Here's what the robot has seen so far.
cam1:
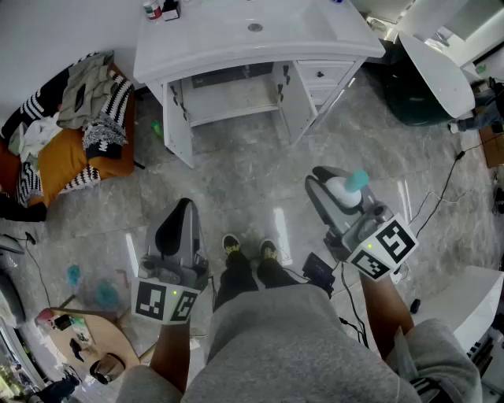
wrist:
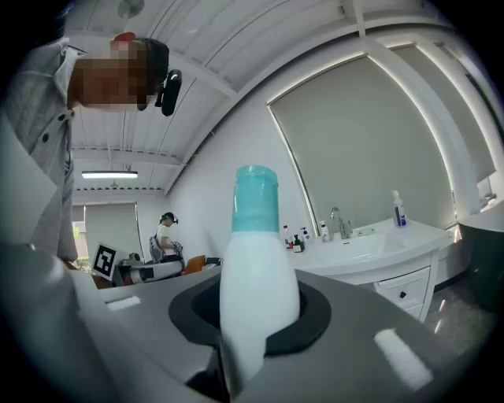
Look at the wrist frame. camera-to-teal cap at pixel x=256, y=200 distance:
0.06 meters
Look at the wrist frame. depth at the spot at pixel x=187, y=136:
1.81 meters
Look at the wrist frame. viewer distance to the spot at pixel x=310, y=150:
1.08 meters
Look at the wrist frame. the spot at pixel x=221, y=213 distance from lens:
1.69 meters
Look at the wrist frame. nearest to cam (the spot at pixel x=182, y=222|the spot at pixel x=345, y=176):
the spot at pixel x=345, y=176
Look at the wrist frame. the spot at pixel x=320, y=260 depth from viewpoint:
0.61 meters
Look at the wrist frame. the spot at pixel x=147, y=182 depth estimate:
2.58 meters
